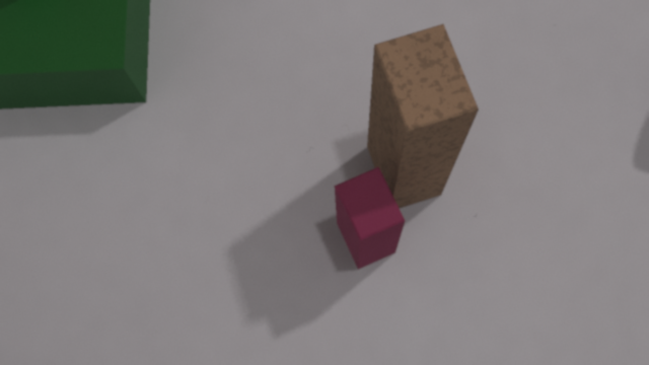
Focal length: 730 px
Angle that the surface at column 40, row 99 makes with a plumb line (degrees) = 0
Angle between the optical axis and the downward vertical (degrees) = 17
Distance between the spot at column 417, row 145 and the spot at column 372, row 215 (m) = 0.039
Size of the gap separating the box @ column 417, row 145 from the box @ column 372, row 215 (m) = 0.007
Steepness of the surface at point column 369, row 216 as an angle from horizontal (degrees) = 0
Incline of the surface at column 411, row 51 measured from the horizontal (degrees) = 0
